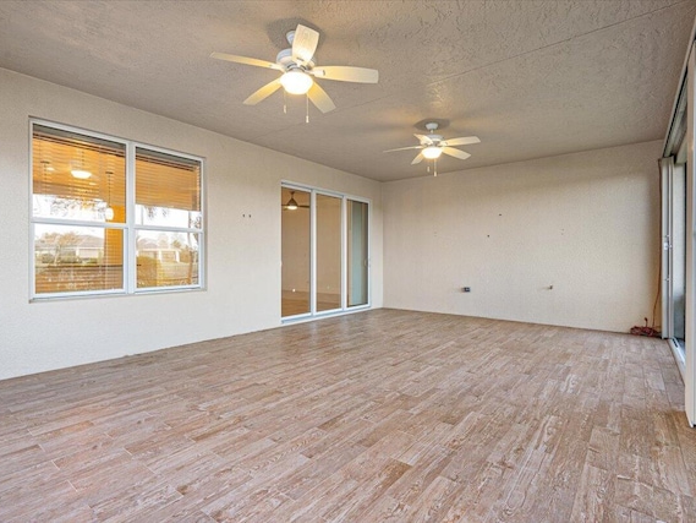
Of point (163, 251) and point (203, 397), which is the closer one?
point (203, 397)

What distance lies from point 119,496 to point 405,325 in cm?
486

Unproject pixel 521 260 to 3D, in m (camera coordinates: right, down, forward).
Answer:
(3.05, -0.02, 6.46)

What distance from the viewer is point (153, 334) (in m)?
4.54

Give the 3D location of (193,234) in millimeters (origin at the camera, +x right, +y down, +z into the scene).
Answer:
(-2083, -365, 5069)

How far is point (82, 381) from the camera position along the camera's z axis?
11.3ft

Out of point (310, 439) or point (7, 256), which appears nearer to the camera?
point (310, 439)

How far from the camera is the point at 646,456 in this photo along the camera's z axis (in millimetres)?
2131

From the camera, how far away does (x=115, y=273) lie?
14.2ft

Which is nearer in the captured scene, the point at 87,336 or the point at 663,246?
the point at 87,336

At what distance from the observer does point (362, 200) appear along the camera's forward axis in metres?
7.86

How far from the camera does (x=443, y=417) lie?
8.74 ft

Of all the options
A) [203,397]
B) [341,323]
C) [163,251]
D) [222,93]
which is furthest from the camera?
[341,323]

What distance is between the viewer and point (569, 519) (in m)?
1.62

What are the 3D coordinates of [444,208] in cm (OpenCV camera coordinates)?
(194, -105, 739)

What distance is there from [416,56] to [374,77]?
0.65 metres

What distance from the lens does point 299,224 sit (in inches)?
262

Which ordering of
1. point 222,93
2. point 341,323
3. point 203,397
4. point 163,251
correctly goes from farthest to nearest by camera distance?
point 341,323, point 163,251, point 222,93, point 203,397

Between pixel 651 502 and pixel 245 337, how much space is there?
456 centimetres

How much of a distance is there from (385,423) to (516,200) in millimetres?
5231

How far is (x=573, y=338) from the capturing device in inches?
203

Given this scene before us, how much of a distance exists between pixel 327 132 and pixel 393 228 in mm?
3567

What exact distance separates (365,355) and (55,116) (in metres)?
4.07
